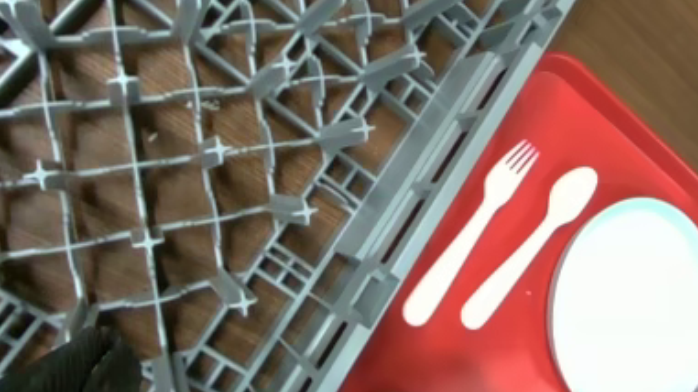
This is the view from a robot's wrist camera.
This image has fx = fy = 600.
What is the distance between the camera and point x=327, y=66? (Unit: centimeters) -> 38.8
Need depth of point x=686, y=202 from the camera. (Unit: centimeters) -> 50.4
What distance separates point x=251, y=39 from the camera? (Unit: centimeters) -> 36.9
How far is point x=251, y=39 from point x=686, y=202? (Unit: centimeters) -> 40.0
